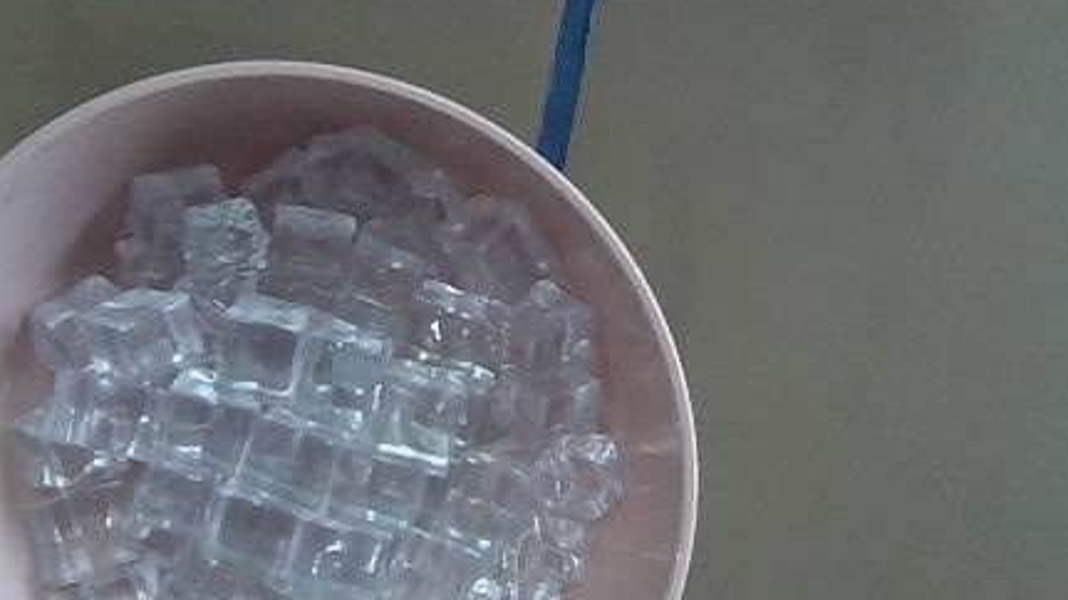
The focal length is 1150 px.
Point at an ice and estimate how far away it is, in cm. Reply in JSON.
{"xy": [53, 318], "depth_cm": 32.2}
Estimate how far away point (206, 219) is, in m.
0.317
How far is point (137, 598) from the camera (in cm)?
32.7
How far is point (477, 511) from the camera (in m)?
0.323
